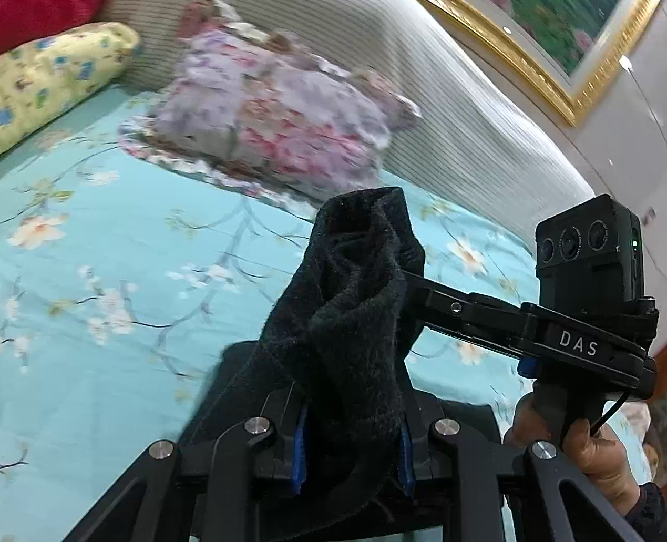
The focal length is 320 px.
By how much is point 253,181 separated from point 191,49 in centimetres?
26.6

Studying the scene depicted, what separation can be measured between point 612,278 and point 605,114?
3.724 feet

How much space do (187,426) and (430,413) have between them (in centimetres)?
21.4

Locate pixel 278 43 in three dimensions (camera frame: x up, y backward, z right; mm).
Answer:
(368, -427, -94)

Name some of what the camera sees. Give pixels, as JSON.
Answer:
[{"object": "bed", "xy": [70, 270]}]

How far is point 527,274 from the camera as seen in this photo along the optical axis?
0.73 m

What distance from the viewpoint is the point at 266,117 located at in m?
0.44

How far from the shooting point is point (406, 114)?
549 millimetres

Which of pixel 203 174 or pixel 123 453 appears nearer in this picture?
pixel 123 453

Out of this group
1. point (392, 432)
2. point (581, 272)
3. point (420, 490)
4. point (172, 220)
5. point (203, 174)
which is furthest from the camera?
point (203, 174)

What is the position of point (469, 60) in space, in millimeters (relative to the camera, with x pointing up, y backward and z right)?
(467, -558, 291)

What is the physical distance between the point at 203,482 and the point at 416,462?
5.4 centimetres

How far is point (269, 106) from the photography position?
44.0 centimetres

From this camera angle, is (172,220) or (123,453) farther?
(172,220)

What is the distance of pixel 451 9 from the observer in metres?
0.57

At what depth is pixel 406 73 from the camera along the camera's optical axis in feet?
1.69

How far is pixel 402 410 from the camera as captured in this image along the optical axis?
0.09 meters

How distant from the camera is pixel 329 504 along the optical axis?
10.3 cm
